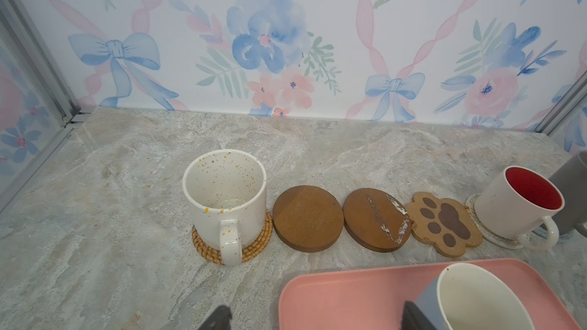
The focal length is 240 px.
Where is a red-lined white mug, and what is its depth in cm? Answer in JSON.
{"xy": [510, 208], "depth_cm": 36.4}
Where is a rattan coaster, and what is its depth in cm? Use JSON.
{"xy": [255, 251], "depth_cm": 31.9}
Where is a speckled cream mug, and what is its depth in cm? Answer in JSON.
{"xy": [224, 196], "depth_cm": 34.4}
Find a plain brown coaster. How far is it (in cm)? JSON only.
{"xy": [308, 218], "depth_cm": 35.6}
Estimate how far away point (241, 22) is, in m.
0.44
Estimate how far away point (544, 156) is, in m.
0.58
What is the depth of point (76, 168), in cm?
37.0
